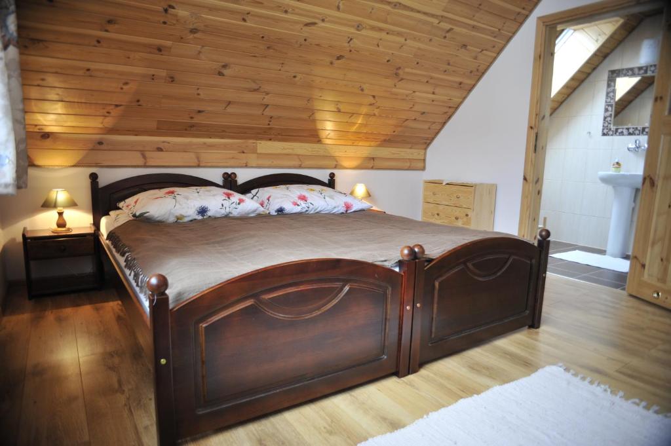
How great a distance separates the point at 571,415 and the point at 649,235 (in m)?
2.07

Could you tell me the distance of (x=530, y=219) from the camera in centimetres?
392

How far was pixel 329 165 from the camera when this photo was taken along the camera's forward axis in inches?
171

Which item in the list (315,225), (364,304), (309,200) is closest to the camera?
(364,304)

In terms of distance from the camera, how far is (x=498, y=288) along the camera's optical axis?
232cm

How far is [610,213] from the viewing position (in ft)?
15.7

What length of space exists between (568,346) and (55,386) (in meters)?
2.54

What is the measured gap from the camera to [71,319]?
8.46 feet

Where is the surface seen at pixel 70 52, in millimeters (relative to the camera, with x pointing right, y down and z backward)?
(-1572, -1015, -2537)

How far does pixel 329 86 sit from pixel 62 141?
6.68ft

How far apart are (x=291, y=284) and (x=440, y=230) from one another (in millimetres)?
1374

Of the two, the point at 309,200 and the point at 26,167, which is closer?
the point at 26,167

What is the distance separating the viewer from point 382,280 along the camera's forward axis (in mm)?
1853

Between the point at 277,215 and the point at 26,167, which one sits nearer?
the point at 26,167

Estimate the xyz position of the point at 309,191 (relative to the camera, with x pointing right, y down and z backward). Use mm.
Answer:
(-215, -261, -3553)

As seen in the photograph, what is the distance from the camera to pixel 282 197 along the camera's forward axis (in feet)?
11.1

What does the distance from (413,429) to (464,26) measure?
3187mm

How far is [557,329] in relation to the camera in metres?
2.61

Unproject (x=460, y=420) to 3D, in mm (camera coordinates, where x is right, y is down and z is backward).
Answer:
(484, 767, -1658)

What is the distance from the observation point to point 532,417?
169 centimetres

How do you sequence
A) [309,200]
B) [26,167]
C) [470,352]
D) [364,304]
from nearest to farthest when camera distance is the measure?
[26,167], [364,304], [470,352], [309,200]

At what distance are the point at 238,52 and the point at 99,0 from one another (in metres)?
0.88

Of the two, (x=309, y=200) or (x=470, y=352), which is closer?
(x=470, y=352)
